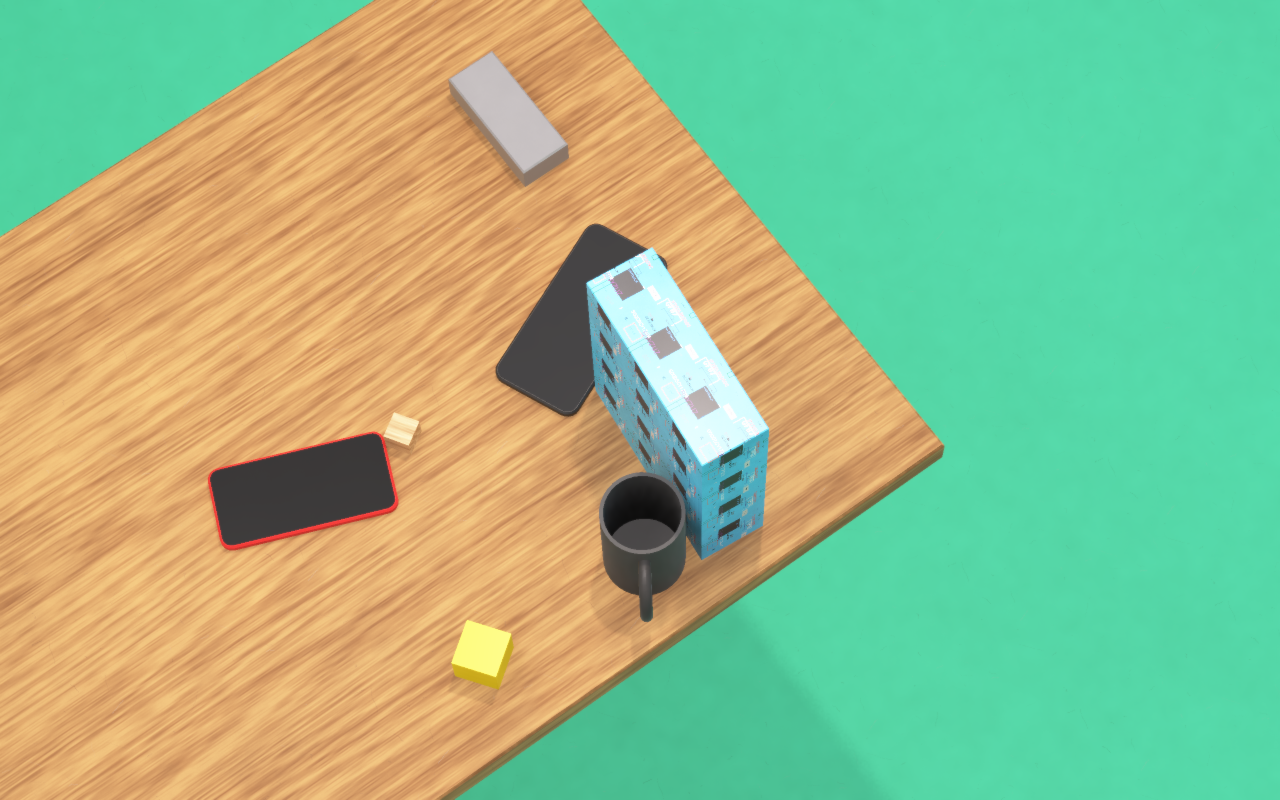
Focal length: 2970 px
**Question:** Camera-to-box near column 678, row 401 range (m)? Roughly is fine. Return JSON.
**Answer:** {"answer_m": 2.2}

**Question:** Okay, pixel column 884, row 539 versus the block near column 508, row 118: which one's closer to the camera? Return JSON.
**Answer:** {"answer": "block near column 508, row 118"}

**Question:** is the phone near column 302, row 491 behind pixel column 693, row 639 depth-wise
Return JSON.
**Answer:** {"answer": false}

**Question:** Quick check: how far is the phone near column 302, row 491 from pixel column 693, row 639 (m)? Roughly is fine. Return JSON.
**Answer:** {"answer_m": 0.8}

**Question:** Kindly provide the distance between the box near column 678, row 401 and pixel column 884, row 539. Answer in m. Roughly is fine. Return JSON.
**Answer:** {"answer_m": 1.0}

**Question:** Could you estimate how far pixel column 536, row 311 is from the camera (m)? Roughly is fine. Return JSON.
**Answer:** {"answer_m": 2.4}

